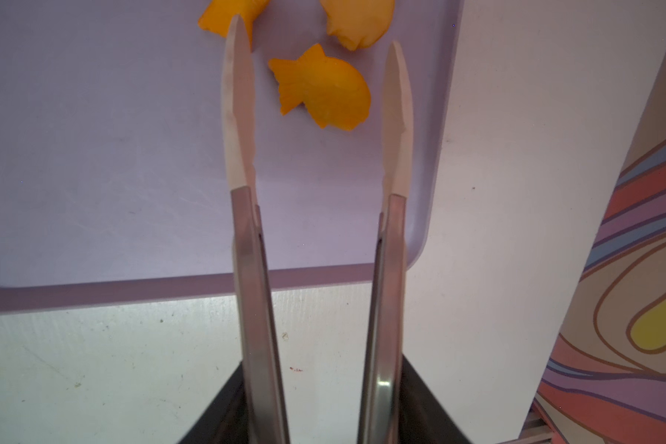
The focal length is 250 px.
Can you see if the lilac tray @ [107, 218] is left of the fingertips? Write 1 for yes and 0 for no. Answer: 1
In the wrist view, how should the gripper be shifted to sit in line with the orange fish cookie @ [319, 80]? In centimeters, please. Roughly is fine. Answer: left 1 / up 9
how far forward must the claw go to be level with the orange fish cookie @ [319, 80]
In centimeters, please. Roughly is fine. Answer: 10
